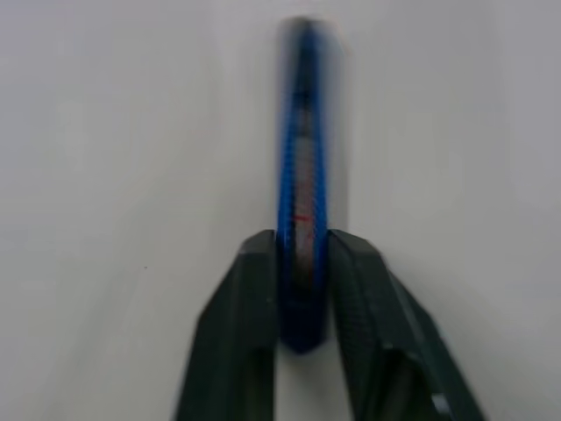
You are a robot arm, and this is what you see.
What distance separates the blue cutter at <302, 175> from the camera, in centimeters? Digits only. 9.8
